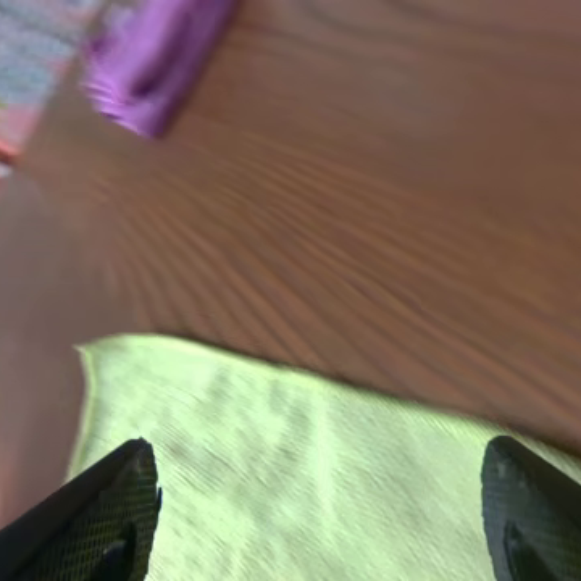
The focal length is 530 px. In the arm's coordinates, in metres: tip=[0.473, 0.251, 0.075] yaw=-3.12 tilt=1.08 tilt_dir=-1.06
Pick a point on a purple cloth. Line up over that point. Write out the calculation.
Purple cloth: at (147, 55)
Going straight down, the gripper lands at: (506, 508)
Gap right in the picture ≈ -0.203 m
Gap up in the picture ≈ 0.314 m
Picture right, in the arm's axes = (cos(yaw), sin(yaw)) = (cos(-3.12), sin(-3.12)) = (-1.000, -0.022)
Picture up, in the arm's axes = (-sin(yaw), cos(yaw)) = (0.022, -1.000)
Move = gap right × picture right + gap up × picture up = -0.203 × (-1.000, -0.022) + 0.314 × (0.022, -1.000) = (0.210, -0.310) m
Goal = tip + move = (0.473, 0.251) + (0.210, -0.310) = (0.683, -0.059) m
Length of the move = √(0.210² + (-0.310)²) = 0.374 m
Lined up before moving (within 0.02 m)? 0.374 ≥ 0.02, so no
